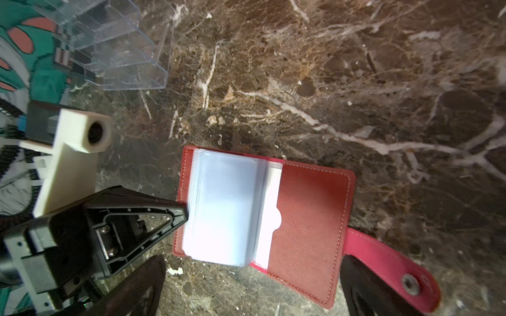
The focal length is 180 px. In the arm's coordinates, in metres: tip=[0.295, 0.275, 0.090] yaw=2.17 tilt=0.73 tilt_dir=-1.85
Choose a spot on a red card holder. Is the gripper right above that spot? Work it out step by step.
Red card holder: pixel (309, 219)
Spot straight below the gripper: (291, 230)
Gap right in the image: about 0.015 m
Gap up in the image: about 0.010 m
Image right, in the arm's axes = (cos(yaw), sin(yaw)) = (cos(2.17), sin(2.17)) = (-0.564, 0.826)
Image up, in the arm's axes = (-sin(yaw), cos(yaw)) = (-0.826, -0.564)
Move = gap right * image right + gap up * image up = 0.015 * (-0.564, 0.826) + 0.010 * (-0.826, -0.564) = (-0.017, 0.007) m
Target = tip + move = (0.295, 0.275) + (-0.017, 0.007) = (0.278, 0.282) m
Length of the move = sqrt((-0.017)^2 + 0.007^2) = 0.018 m
Lined up (within 0.02 m)? 0.018 < 0.02, so yes
